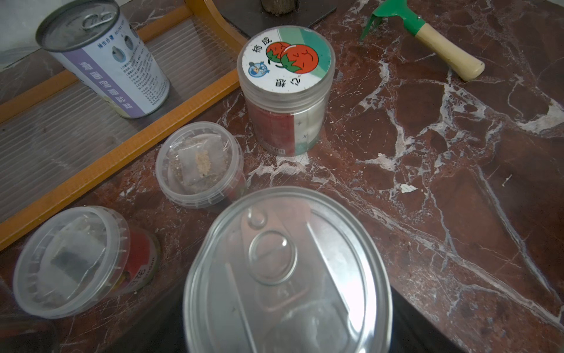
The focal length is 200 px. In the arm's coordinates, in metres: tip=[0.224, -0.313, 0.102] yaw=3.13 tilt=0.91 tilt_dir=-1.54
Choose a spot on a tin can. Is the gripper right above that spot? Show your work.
Tin can: pixel (287, 275)
Spot straight below the gripper: (280, 287)
Error right in the image ≈ 0.003 m
Error up in the image ≈ 0.004 m
Image right, in the arm's axes = (cos(yaw), sin(yaw)) = (cos(3.13), sin(3.13)) = (-1.000, 0.012)
Image up, in the arm's axes = (-sin(yaw), cos(yaw)) = (-0.012, -1.000)
Move = error right × image right + error up × image up = 0.003 × (-1.000, 0.012) + 0.004 × (-0.012, -1.000) = (-0.003, -0.004) m
Target = tip + move = (0.224, -0.313) + (-0.003, -0.004) = (0.221, -0.317) m
Distance to move = √((-0.003)² + (-0.004)²) = 0.005 m
Lined up (within 0.02 m)? 0.005 < 0.02, so yes
